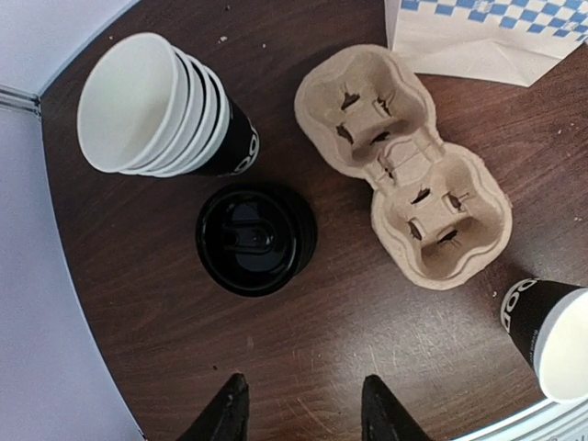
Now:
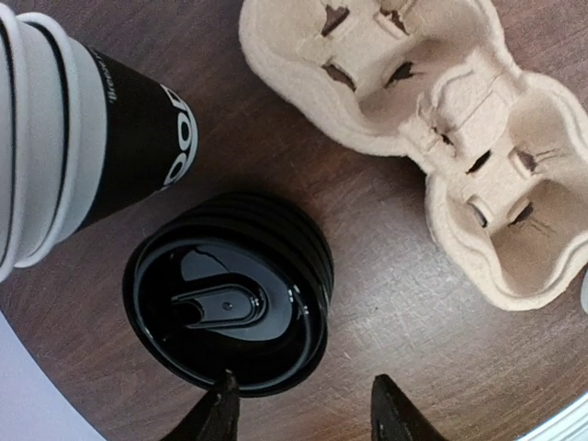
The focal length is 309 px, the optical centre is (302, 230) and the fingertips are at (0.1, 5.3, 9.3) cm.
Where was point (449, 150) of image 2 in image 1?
[391, 181]
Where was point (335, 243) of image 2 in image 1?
[323, 230]
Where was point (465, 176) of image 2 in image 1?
[410, 205]
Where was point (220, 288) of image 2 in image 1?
[253, 227]
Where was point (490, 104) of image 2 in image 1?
[417, 158]
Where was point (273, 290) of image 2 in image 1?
[279, 240]
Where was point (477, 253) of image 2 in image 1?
[398, 240]
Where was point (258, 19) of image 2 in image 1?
[305, 95]
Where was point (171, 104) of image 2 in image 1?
[250, 128]
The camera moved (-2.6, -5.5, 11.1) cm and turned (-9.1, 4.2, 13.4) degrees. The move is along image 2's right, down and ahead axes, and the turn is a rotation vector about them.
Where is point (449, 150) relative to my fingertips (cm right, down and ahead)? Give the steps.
In image 1: (391, 181)
Lens distortion: too large to triangulate
Depth ≈ 12.1 cm
Right of the camera ≈ 6.4 cm
Down from the camera ≈ -3.5 cm
From the fingertips = (right, down, depth) − fingertips = (6.4, -3.5, 12.1) − (0.1, 5.3, 9.3) = (6.3, -8.8, 2.8) cm
Would the fingertips close on that exact spot? no
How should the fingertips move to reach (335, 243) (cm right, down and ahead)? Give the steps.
In image 1: (323, 230)
Lens distortion: small
Without the rotation = (323, 230) rotated by (9.1, -4.2, -13.4) degrees = (294, 179)
Disparity in y = 179 − 243 = -64 px
Pixels from centre = 179 − 230 = -51 px
Depth = (focal length × move down − pixels from centre × move ahead) ÷ disparity = (309 × (-5.5) − (-51) × 11.1) ÷ (-64) = (-1699.5 − (-566.1)) ÷ (-64) = -1133.4 ÷ (-64) = 17.7 cm
Right of the camera = (x − centre x) × depth ÷ focal length = (335 − 302) × 17.7 ÷ 309 = 1.9 cm
Down from the camera = (y − centre y) × depth ÷ focal length = (243 − 230) × 17.7 ÷ 309 = 0.7 cm
From the fingertips = (right, down, depth) − fingertips = (1.9, 0.7, 17.7) − (0.1, 5.3, 9.3) = (1.8, -4.6, 8.4) cm
Would the fingertips close on that exact spot? no
